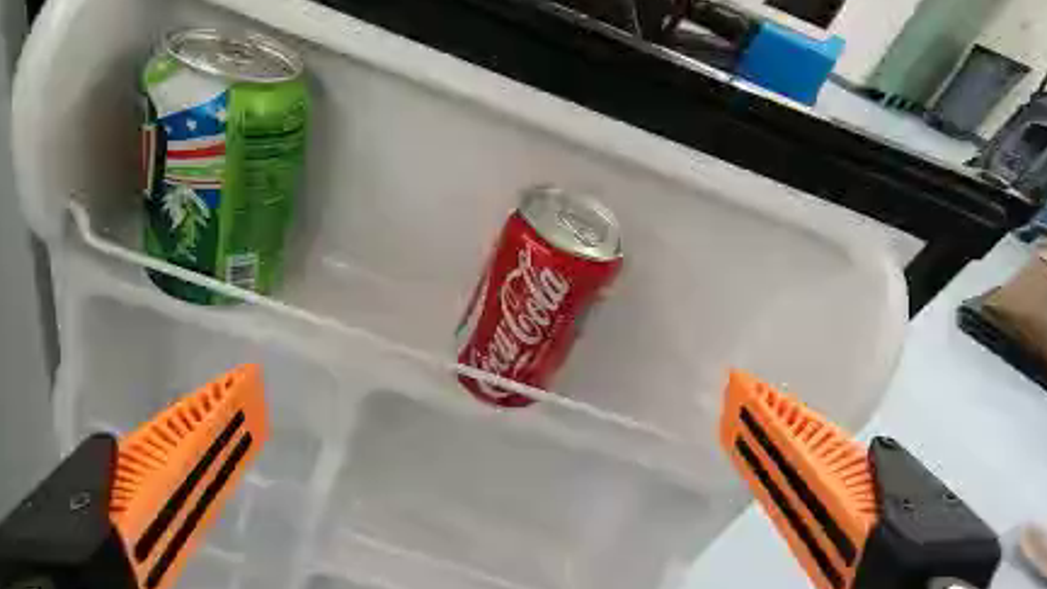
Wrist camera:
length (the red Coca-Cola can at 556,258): 9 cm.
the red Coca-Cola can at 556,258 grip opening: 5 cm.
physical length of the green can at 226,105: 11 cm.
